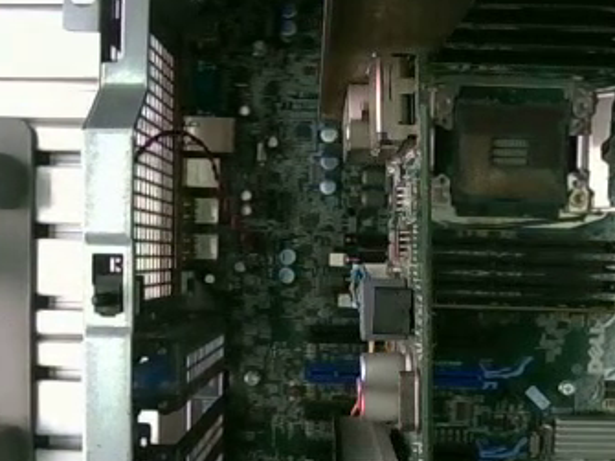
In this picture, how far from the camera is point (314, 270)? Answer in cm. Answer: 37.7cm
Say whether point (149, 100) is located less than 70cm from the camera that shot this. Answer: yes
What's the distance from my viewpoint to point (588, 256)? Answer in cm. Answer: 36.6cm
Point (278, 247) is less than 30cm from camera, true? Answer: no
Please tell me the depth of point (63, 447) as seen from the camera. Answer in cm. Answer: 40.3cm
I want to know how far point (213, 35) is from the camera. Answer in cm. Answer: 36.4cm
So is point (485, 87) further from the camera than 80cm, would you say? Answer: no
Using depth, how far is point (149, 100) from point (278, 247)? Answer in cm. Answer: 10.6cm
